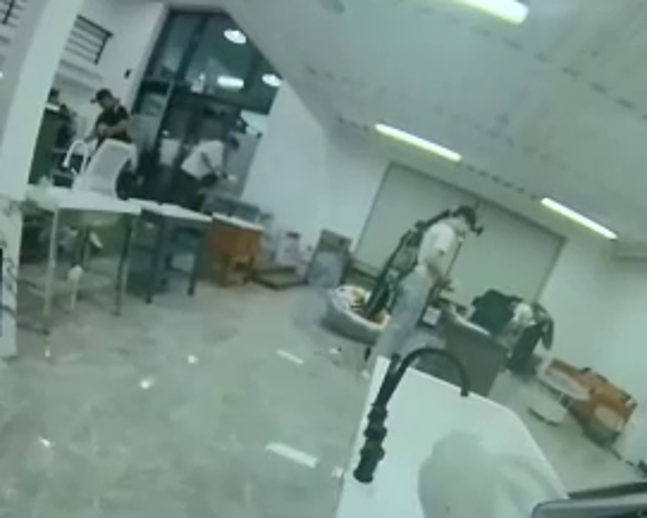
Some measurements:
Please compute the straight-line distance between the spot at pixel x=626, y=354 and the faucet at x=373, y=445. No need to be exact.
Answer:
5.1 meters
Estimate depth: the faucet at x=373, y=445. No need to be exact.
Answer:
0.7 meters
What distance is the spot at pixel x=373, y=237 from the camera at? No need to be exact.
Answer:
5.4 meters
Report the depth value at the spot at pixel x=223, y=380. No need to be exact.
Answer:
2.1 meters
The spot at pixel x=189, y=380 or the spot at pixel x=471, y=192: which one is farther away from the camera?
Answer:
The spot at pixel x=471, y=192
